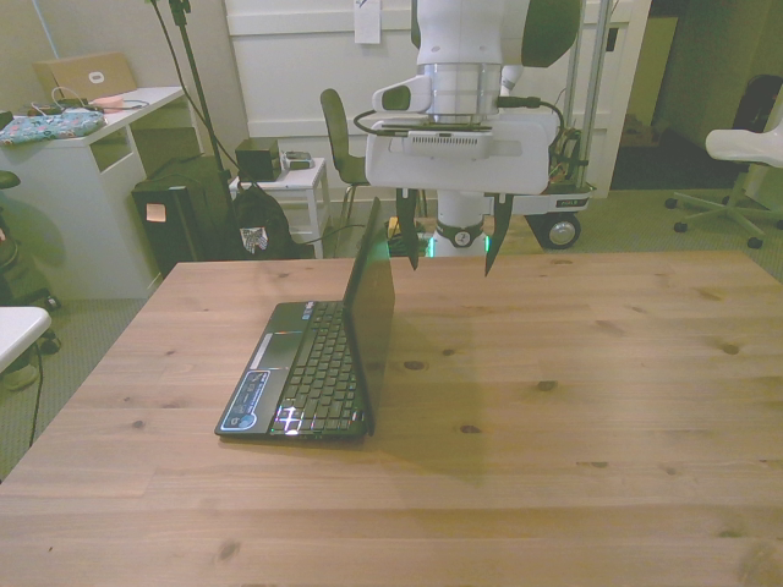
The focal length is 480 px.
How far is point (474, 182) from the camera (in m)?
0.515
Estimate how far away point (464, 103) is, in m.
0.466
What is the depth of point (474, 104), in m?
0.467
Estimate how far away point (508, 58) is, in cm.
53.8
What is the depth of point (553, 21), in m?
0.497
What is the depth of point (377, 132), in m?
0.517
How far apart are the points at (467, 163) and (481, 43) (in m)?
0.113
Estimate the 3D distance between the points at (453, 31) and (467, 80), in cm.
4.5
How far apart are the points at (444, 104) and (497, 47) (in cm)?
7.3
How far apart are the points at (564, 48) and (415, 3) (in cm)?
17.0
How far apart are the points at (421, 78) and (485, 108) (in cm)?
7.0
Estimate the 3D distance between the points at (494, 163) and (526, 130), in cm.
4.4
